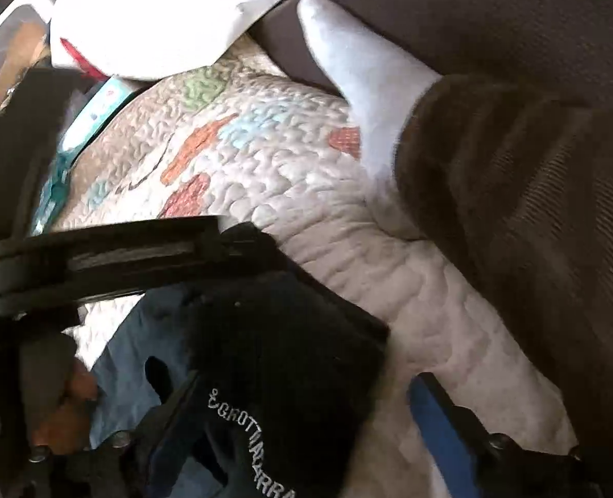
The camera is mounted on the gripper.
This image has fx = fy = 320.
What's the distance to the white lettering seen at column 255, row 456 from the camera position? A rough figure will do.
4 inches
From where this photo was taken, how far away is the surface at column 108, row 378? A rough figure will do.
7 inches
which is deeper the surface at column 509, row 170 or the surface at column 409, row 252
the surface at column 409, row 252
